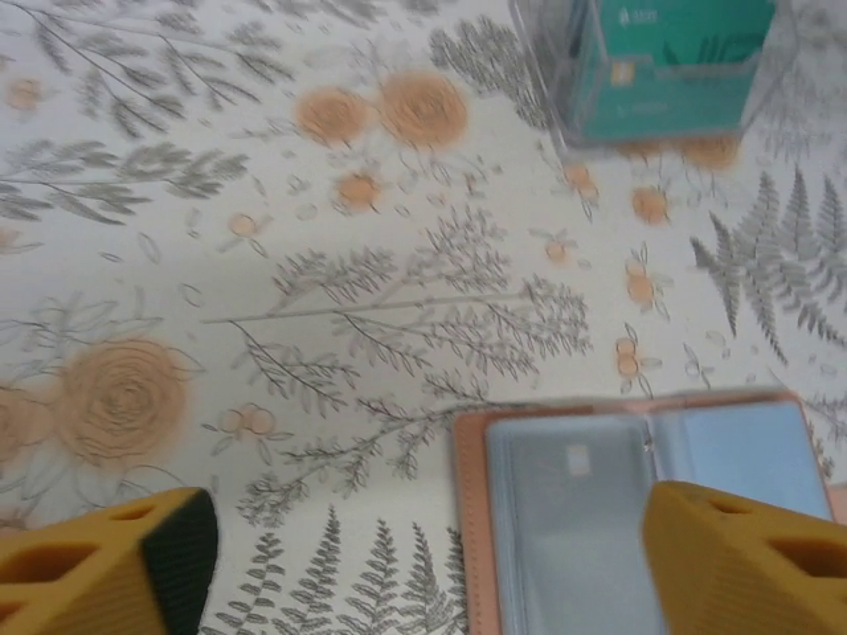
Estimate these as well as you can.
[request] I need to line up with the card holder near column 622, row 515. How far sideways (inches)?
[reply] right by 3
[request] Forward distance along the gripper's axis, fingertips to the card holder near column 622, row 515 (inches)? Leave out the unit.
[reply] 3
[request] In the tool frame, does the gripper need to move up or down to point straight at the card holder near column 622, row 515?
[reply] down
